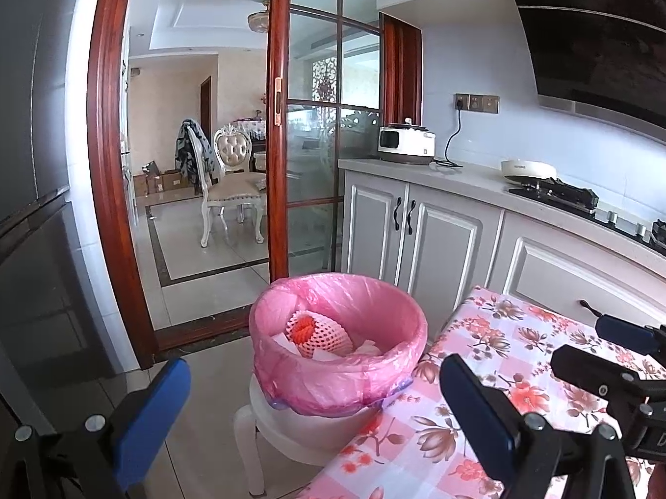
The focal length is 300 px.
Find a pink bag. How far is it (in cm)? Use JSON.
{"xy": [371, 308], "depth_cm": 51.8}
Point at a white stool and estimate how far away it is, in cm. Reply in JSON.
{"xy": [304, 439], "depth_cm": 42.4}
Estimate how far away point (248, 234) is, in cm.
283.1
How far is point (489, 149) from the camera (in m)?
1.201
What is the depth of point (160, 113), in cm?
430.9
